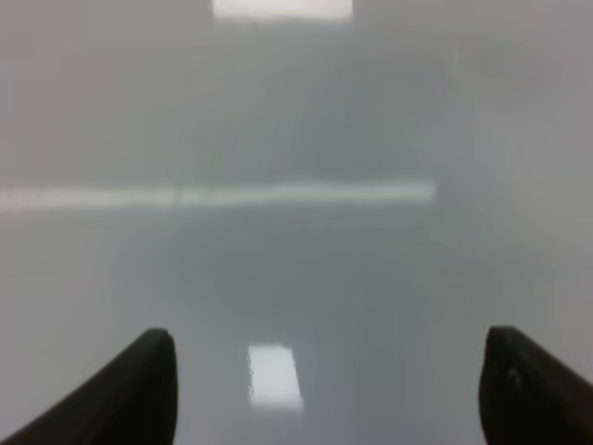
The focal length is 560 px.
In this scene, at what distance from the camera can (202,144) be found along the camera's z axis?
0.27m

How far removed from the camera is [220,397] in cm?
27.6

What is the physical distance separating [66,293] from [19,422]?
0.07 metres

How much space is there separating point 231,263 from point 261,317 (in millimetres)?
30

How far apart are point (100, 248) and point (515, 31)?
0.22 meters

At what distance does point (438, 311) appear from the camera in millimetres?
269

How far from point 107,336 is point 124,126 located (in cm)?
10.1

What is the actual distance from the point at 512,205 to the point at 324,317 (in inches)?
4.01

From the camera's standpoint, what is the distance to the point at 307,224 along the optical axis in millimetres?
267

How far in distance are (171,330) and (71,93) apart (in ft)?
0.40

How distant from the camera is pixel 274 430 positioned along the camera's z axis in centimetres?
27.7

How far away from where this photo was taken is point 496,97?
25.7 centimetres

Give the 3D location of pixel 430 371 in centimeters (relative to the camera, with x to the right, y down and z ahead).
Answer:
(6.5, 7.3, 27.2)

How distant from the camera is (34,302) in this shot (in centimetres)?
27.4

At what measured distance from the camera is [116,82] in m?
0.26

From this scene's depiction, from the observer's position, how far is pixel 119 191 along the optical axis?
0.880ft

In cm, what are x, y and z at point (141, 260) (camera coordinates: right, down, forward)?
(-7.4, 1.9, 27.1)

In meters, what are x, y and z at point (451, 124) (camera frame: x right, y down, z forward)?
(0.071, -0.043, 0.259)
